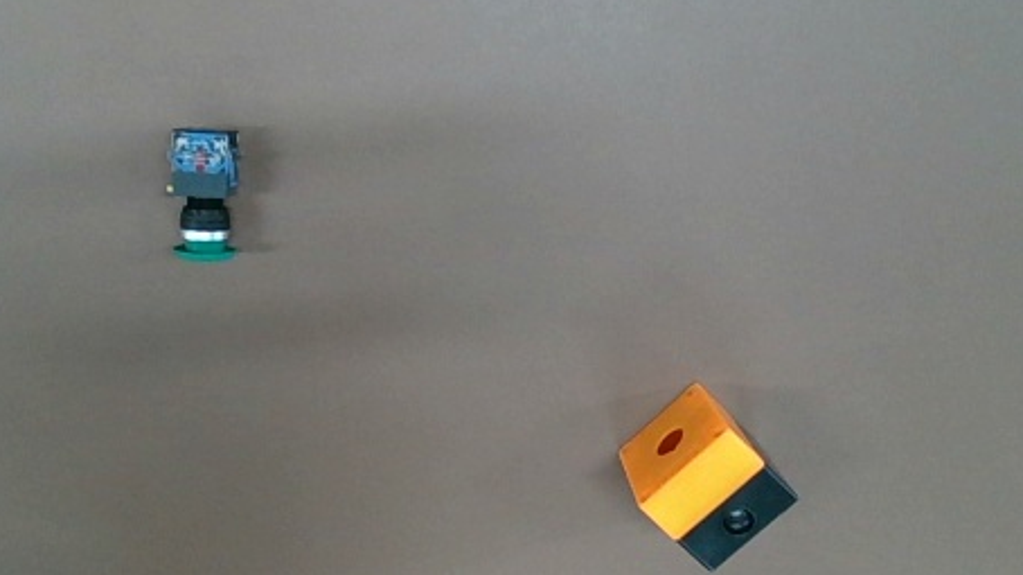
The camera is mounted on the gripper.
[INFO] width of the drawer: not in the image
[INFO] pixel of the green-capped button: <201, 195>
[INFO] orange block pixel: <704, 474>
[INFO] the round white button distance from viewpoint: not in this picture
